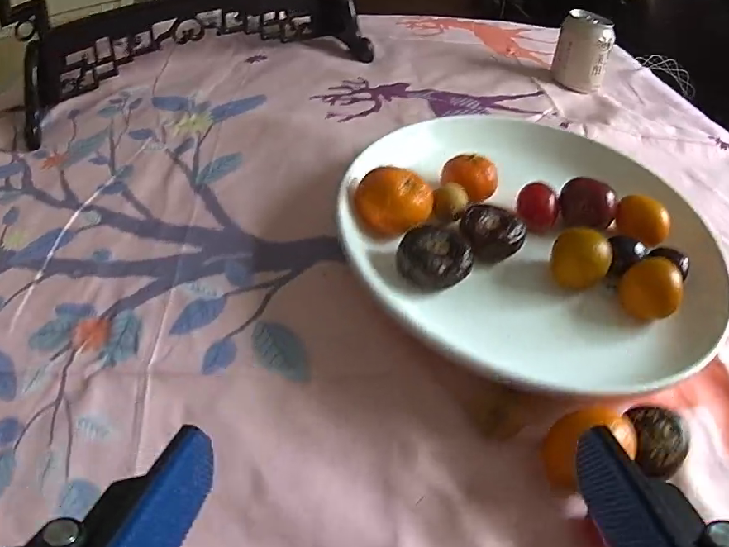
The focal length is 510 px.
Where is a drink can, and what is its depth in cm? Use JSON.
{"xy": [587, 40], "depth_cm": 48.9}
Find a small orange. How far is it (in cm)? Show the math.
Position in the image: (393, 200)
Edge pixels: (358, 216), (426, 182)
Apparent span = sqrt((426 - 358)**2 + (216 - 182)**2) = 76 px
True span ~ 4.5 cm
Depth = focal length * true span / apparent span = 510 * 4.5 / 76 = 30.2 cm
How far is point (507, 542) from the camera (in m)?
0.193
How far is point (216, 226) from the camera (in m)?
0.316
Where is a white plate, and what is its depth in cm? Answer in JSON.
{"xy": [508, 323], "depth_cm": 27.1}
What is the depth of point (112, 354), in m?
0.240
